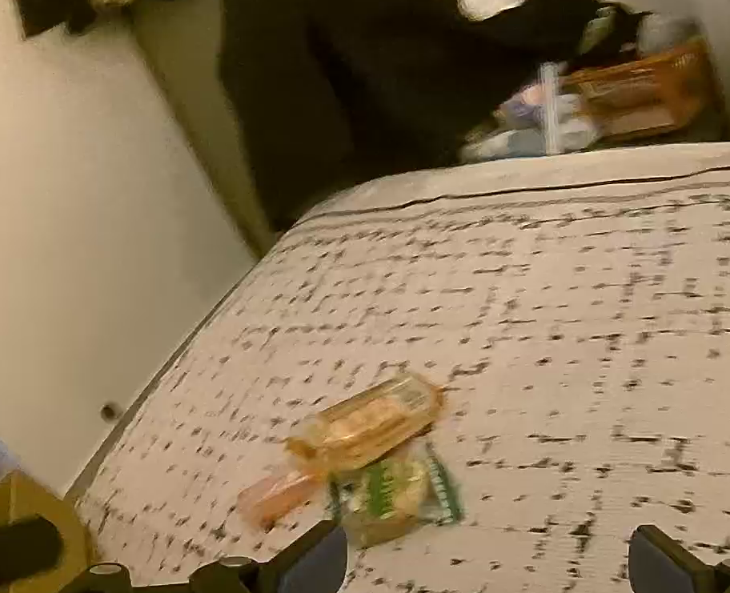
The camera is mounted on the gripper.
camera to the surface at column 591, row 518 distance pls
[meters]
0.249

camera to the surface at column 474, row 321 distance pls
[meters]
0.434

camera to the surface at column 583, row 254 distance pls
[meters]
0.431

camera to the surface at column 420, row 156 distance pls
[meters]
0.679

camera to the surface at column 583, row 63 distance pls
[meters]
0.693

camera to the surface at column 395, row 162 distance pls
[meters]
0.702

